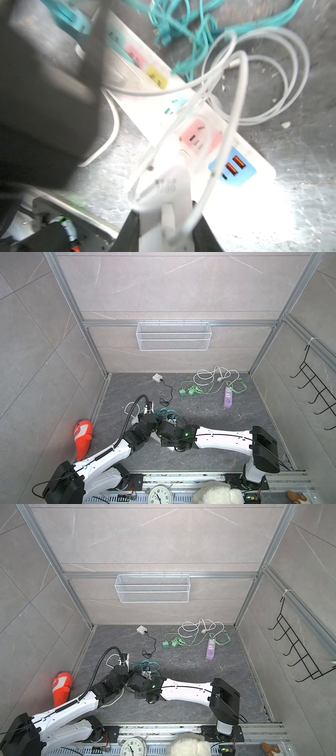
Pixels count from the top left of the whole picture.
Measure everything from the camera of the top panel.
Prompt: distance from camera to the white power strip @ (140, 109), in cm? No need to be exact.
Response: I'd estimate 17 cm.

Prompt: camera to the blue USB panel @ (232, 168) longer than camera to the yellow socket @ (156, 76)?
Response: No

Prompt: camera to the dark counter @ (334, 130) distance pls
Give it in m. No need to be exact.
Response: I'd estimate 0.14 m.

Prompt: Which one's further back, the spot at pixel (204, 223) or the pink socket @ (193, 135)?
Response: The pink socket @ (193, 135) is the farther one.

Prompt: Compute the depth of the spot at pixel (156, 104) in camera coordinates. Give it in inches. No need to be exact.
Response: Roughly 7 in.

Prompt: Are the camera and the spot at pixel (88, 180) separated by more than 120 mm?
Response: Yes

